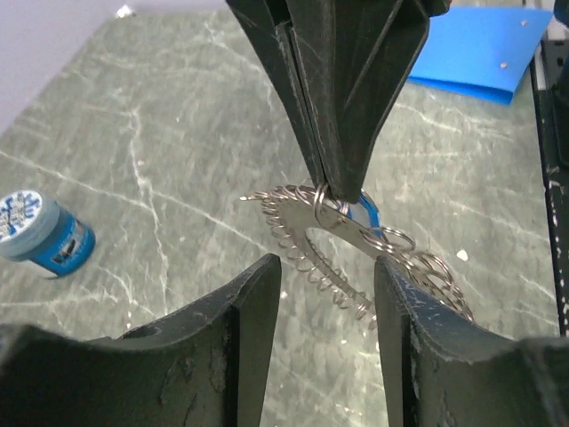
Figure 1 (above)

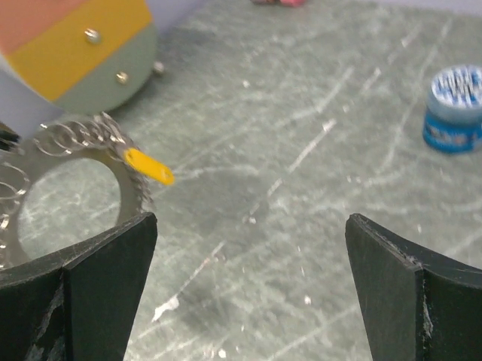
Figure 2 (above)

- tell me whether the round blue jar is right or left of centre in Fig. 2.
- right
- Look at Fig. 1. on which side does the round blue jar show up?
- left
